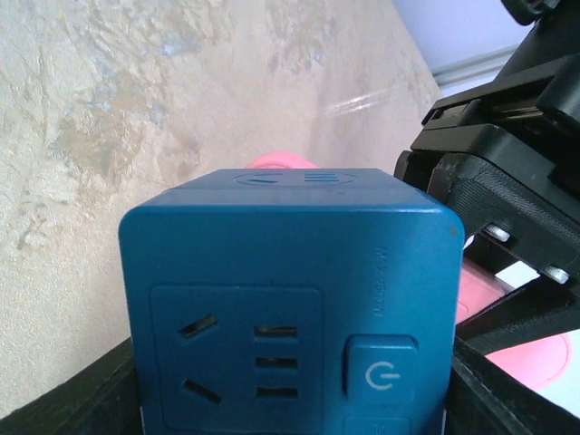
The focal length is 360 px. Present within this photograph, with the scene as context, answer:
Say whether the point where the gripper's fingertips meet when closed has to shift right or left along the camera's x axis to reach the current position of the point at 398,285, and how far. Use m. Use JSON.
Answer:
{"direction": "right", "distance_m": 0.019}

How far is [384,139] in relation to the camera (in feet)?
1.560

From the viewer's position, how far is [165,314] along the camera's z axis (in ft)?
0.219

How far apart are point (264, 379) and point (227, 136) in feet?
0.739

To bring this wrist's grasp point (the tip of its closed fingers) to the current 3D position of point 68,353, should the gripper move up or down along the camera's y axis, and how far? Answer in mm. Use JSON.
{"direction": "down", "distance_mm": 37}

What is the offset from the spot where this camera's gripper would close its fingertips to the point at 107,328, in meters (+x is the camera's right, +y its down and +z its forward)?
(-0.102, 0.029, 0.099)

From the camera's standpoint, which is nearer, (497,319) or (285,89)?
(497,319)

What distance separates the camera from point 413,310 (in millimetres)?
64

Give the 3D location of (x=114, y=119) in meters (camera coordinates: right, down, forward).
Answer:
(-0.102, -0.056, 0.205)

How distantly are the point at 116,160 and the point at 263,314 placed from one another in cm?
17.6

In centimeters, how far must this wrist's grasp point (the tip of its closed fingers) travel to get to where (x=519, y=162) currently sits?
8.0

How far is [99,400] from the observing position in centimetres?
6.0

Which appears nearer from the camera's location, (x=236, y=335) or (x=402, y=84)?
(x=236, y=335)

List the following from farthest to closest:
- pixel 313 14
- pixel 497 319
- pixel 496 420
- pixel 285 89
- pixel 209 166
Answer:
pixel 313 14
pixel 285 89
pixel 209 166
pixel 497 319
pixel 496 420

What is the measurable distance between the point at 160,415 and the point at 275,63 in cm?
30.2

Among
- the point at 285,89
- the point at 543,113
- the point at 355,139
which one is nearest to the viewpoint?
the point at 543,113

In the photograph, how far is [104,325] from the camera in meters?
0.194

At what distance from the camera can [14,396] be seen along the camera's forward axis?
162 mm

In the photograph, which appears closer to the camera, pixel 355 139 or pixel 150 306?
pixel 150 306

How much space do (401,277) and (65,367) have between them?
18.9 cm

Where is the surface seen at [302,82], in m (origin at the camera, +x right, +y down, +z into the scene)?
(0.012, -0.129, 0.344)

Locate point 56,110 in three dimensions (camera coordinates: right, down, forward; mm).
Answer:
(-121, -55, 182)

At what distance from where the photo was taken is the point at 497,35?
592 mm

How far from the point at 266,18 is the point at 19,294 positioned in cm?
27.8

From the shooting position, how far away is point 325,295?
6.4cm

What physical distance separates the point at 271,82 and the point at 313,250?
0.276m

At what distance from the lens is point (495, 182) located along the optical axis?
10.0 centimetres
